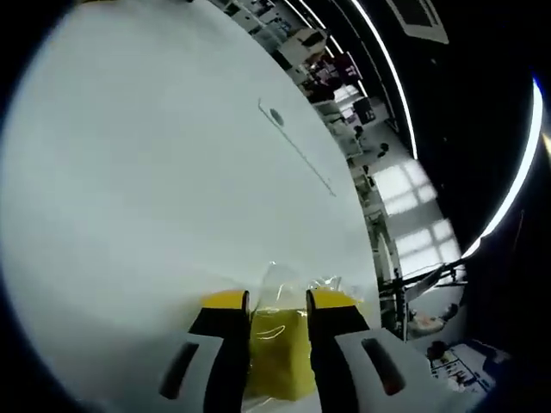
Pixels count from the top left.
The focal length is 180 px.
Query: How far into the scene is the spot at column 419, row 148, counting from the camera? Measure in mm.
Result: 4008 mm
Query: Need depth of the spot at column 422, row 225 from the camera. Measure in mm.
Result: 3717 mm
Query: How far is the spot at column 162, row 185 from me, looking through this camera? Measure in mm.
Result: 104 mm
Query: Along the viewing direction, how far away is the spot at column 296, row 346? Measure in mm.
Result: 97 mm
